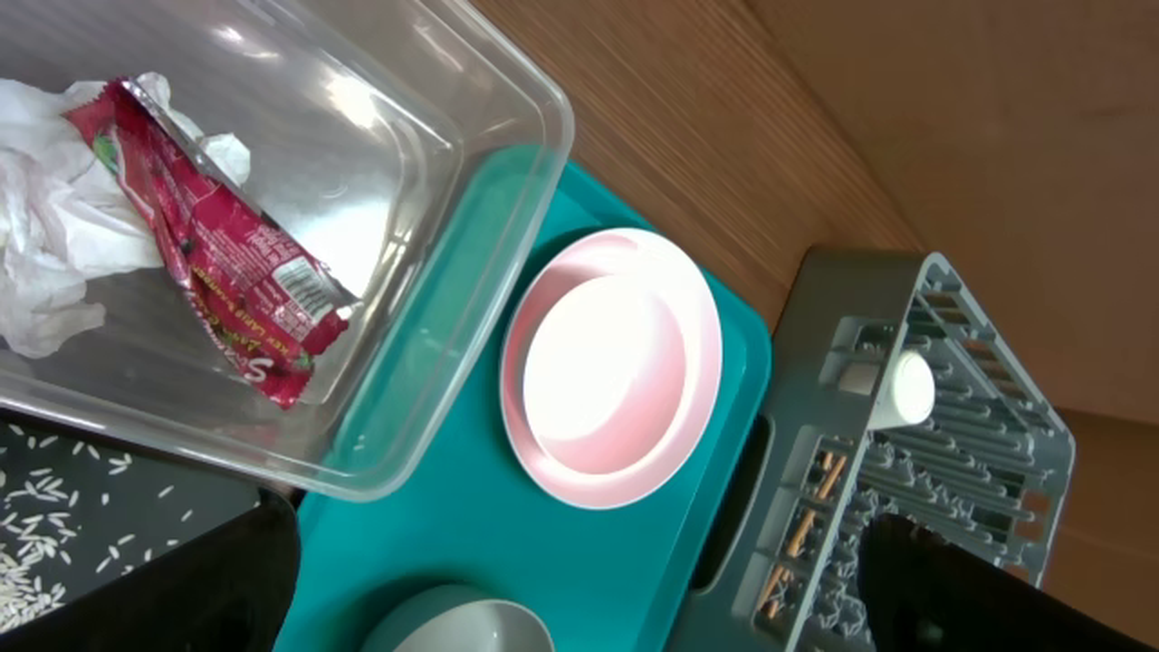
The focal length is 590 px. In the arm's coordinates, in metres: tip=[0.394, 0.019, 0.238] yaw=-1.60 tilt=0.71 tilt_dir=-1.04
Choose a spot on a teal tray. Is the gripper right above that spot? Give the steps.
Teal tray: pixel (468, 527)
Going straight down, the gripper lands at: (302, 358)
Gap right in the picture: about 0.094 m
Gap up in the picture: about -0.116 m
Picture right, in the arm's axes = (cos(yaw), sin(yaw)) = (cos(-1.60), sin(-1.60)) = (-0.029, -1.000)
Picture up, in the arm's axes = (-sin(yaw), cos(yaw)) = (1.000, -0.029)
Move = gap right * picture right + gap up * picture up = 0.094 * (-0.029, -1.000) + (-0.116) * (1.000, -0.029) = (-0.119, -0.091) m
New position = tip + move = (0.394, 0.019) + (-0.119, -0.091) = (0.275, -0.072) m
Length of the move = sqrt((-0.119)^2 + (-0.091)^2) = 0.150 m
Lined up (within 0.02 m)? 0.150 >= 0.02, so no
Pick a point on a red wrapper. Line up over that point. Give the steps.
Red wrapper: pixel (259, 287)
Going straight down, the gripper lands at: (302, 358)
Gap right in the picture: about -0.015 m
Gap up in the picture: about 0.033 m
Picture right, in the arm's axes = (cos(yaw), sin(yaw)) = (cos(-1.60), sin(-1.60)) = (-0.029, -1.000)
Picture up, in the arm's axes = (-sin(yaw), cos(yaw)) = (1.000, -0.029)
Move = gap right * picture right + gap up * picture up = -0.015 * (-0.029, -1.000) + 0.033 * (1.000, -0.029) = (0.033, 0.014) m
New position = tip + move = (0.394, 0.019) + (0.033, 0.014) = (0.427, 0.033) m
Length of the move = sqrt(0.033^2 + 0.014^2) = 0.036 m
Already lined up (within 0.02 m)? 0.036 >= 0.02, so no
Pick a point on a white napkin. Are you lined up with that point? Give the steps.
White napkin: pixel (75, 232)
Going straight down, the gripper lands at: (302, 358)
Gap right in the picture: about -0.077 m
Gap up in the picture: about 0.054 m
Picture right, in the arm's axes = (cos(yaw), sin(yaw)) = (cos(-1.60), sin(-1.60)) = (-0.029, -1.000)
Picture up, in the arm's axes = (-sin(yaw), cos(yaw)) = (1.000, -0.029)
Move = gap right * picture right + gap up * picture up = -0.077 * (-0.029, -1.000) + 0.054 * (1.000, -0.029) = (0.056, 0.075) m
New position = tip + move = (0.394, 0.019) + (0.056, 0.075) = (0.450, 0.094) m
Length of the move = sqrt(0.056^2 + 0.075^2) = 0.094 m
Lined up (within 0.02 m)? 0.094 >= 0.02, so no
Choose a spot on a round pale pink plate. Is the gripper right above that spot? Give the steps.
Round pale pink plate: pixel (629, 254)
Going straight down, the gripper lands at: (302, 358)
Gap right in the picture: about 0.204 m
Gap up in the picture: about 0.051 m
Picture right, in the arm's axes = (cos(yaw), sin(yaw)) = (cos(-1.60), sin(-1.60)) = (-0.029, -1.000)
Picture up, in the arm's axes = (-sin(yaw), cos(yaw)) = (1.000, -0.029)
Move = gap right * picture right + gap up * picture up = 0.204 * (-0.029, -1.000) + 0.051 * (1.000, -0.029) = (0.045, -0.205) m
New position = tip + move = (0.394, 0.019) + (0.045, -0.205) = (0.439, -0.186) m
Length of the move = sqrt(0.045^2 + (-0.205)^2) = 0.210 m
Lined up (within 0.02 m)? 0.210 >= 0.02, so no
